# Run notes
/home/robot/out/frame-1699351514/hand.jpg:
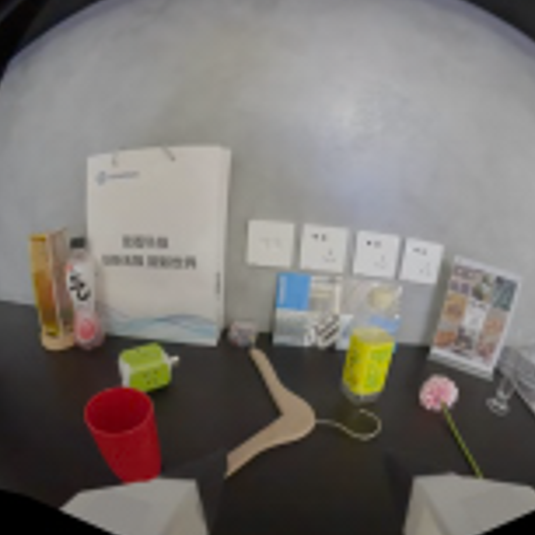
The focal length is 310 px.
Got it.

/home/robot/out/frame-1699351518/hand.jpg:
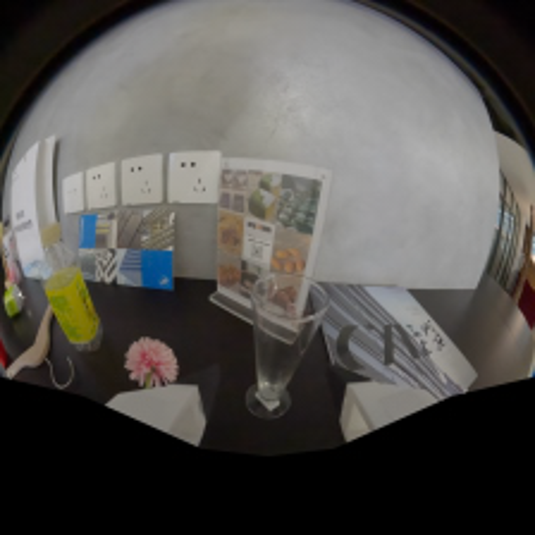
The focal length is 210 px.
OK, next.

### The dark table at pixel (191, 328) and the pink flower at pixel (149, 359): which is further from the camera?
dark table

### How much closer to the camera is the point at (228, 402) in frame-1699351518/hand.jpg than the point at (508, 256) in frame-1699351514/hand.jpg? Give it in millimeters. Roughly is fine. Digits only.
355

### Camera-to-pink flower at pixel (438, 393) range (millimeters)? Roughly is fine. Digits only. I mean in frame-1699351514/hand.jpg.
382

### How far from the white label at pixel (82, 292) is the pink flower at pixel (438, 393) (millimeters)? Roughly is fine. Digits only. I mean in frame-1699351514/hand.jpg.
607

